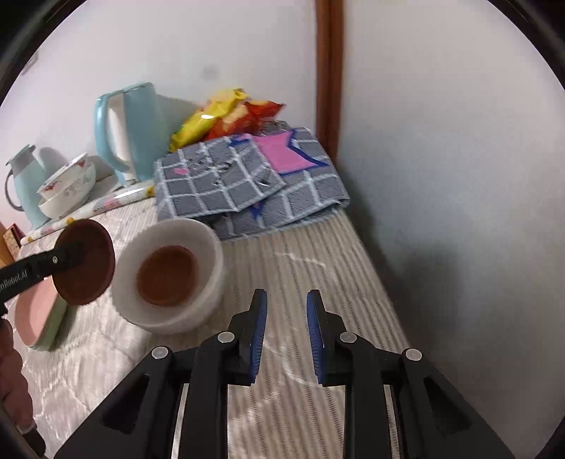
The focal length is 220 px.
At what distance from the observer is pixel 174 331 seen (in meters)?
0.151

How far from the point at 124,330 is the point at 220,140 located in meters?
0.297

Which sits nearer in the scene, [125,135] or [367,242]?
[125,135]

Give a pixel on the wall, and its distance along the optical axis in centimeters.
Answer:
(459, 177), 19.6 centimeters

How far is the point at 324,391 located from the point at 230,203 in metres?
0.241

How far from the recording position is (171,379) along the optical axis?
56 mm

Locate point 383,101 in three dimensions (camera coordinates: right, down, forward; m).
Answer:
(0.167, -0.240, 0.293)

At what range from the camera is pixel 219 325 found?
7.75 inches

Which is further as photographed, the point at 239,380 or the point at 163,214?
the point at 163,214

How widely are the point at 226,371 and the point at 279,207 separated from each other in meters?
0.237

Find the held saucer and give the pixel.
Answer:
(85, 263)

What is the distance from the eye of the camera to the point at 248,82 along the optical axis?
403 millimetres

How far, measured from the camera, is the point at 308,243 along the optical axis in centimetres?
26.5

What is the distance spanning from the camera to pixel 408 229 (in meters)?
0.329

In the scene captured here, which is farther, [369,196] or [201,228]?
[369,196]

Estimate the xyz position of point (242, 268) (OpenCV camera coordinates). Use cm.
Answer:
(-5.0, 3.2, 24.3)

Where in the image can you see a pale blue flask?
(25, 184)

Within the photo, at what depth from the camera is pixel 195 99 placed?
0.398m

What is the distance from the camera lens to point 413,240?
0.320 meters

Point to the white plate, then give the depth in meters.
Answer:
[208, 247], 0.201 meters

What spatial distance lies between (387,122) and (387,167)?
83 mm
